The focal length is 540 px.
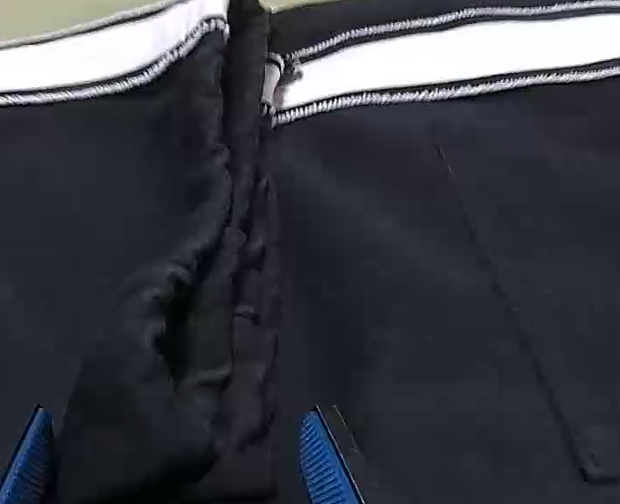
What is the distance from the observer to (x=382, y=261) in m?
0.167

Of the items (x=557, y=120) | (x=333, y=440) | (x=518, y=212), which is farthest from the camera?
(x=557, y=120)

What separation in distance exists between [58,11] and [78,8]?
21 millimetres

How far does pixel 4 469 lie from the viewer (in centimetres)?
7.7

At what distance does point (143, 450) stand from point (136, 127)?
0.143 meters

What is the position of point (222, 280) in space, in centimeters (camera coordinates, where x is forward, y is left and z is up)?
(16.1, 2.6, -0.9)

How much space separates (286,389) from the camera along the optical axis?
144 millimetres

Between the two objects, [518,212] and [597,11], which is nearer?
[518,212]

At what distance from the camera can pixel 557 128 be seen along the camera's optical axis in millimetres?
204

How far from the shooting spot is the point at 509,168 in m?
0.192

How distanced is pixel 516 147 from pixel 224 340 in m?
0.133

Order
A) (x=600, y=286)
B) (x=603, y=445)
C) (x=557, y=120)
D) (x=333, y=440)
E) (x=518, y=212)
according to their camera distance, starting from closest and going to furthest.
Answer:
(x=333, y=440), (x=603, y=445), (x=600, y=286), (x=518, y=212), (x=557, y=120)

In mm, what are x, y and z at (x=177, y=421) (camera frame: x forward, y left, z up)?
(128, 32, -42)

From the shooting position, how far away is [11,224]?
18.9 cm

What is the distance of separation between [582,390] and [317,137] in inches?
5.24

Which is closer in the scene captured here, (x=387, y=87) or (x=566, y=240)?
(x=566, y=240)

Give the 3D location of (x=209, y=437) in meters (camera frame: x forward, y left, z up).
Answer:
(0.128, 0.024, -0.046)

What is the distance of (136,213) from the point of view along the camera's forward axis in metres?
0.188

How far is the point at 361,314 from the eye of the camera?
0.513 ft

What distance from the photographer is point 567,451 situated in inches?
5.01

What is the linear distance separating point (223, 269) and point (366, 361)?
52 millimetres

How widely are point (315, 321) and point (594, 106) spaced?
0.156 m

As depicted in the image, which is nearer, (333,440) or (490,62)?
(333,440)
